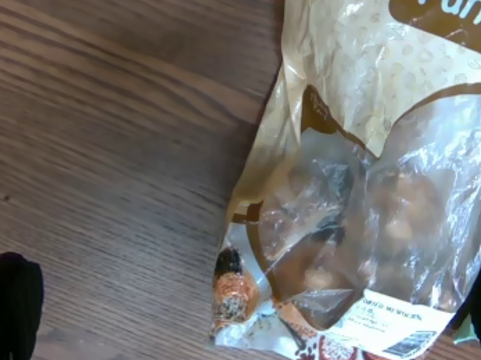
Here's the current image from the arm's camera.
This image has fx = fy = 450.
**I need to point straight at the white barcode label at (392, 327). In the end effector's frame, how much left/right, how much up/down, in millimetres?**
right by 61 / down by 88

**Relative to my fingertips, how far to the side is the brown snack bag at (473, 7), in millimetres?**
right by 81

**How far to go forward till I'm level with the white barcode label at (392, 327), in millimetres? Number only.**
60

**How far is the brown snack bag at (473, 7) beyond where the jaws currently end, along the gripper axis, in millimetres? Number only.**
90

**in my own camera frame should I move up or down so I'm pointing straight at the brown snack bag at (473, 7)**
up

